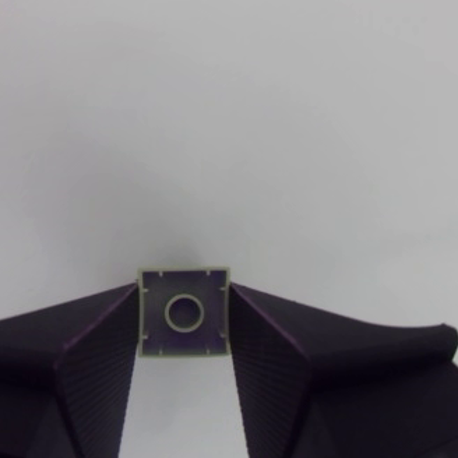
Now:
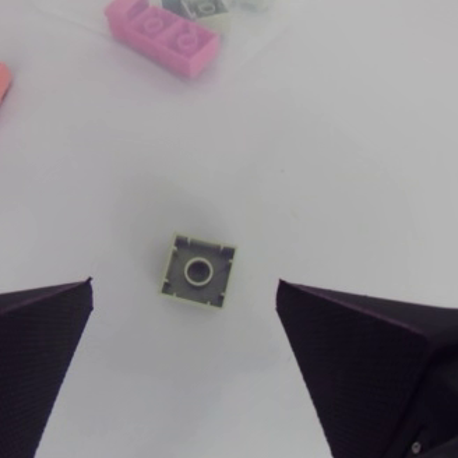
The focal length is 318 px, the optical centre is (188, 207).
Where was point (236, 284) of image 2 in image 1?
out of view
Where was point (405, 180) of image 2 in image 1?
[150, 33]
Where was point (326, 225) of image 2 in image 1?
[24, 101]
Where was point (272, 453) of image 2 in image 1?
out of view
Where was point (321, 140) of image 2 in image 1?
[44, 21]
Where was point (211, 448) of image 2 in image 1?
out of view
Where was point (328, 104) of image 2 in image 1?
out of view
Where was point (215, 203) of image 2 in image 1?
out of view
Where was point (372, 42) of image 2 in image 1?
out of view
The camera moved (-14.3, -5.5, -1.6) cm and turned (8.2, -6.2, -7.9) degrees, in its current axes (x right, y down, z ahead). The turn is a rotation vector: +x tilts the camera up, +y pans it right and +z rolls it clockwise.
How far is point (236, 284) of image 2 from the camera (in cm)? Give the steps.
In image 1: out of view, so can't triangulate
Estimated depth: about 16.5 cm
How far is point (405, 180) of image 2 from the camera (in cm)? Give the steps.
In image 1: (150, 33)
Lens distortion: too large to triangulate
Estimated depth: about 18.4 cm
